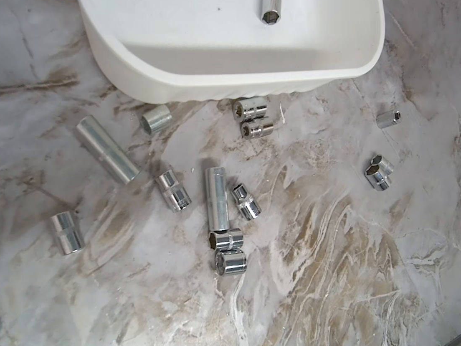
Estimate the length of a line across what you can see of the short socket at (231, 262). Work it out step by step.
Physical span: about 2.6 cm
Edge pixels: (214, 263), (246, 262)
Apparent span = sqrt((246 - 214)^2 + (263 - 262)^2) = 32 px
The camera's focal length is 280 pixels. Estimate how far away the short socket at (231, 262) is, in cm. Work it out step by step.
Depth = focal length * physical span / apparent span = 280 * 2.6 / 32 = 22.8 cm
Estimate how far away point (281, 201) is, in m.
0.27
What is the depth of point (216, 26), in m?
0.24
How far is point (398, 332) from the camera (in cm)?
34.5
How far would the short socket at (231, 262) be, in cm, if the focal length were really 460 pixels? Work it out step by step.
Depth = focal length * physical span / apparent span = 460 * 2.6 / 32 = 37.4 cm
